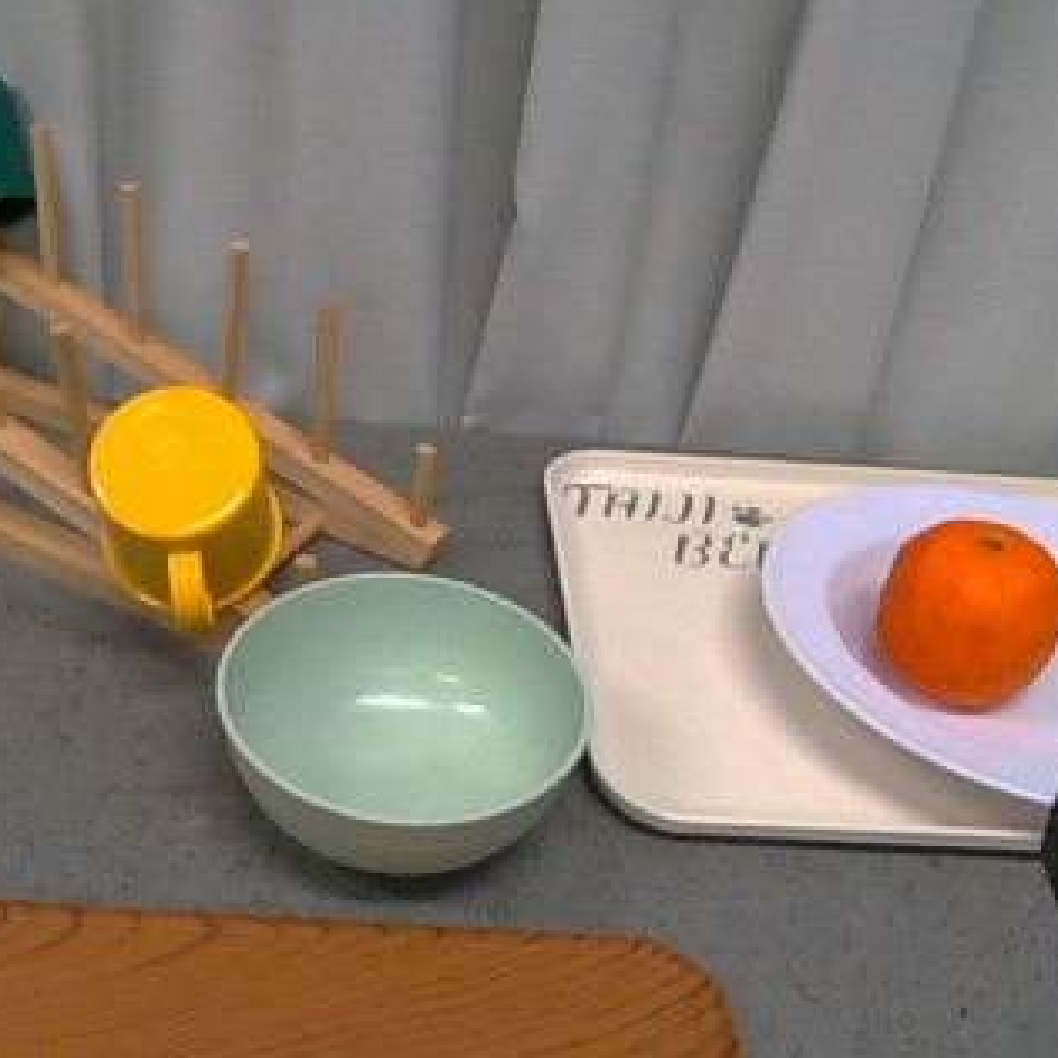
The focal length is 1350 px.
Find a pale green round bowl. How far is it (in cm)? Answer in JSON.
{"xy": [398, 713], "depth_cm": 54.3}
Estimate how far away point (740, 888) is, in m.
0.491
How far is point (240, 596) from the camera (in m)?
0.562
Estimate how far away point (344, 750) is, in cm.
52.7
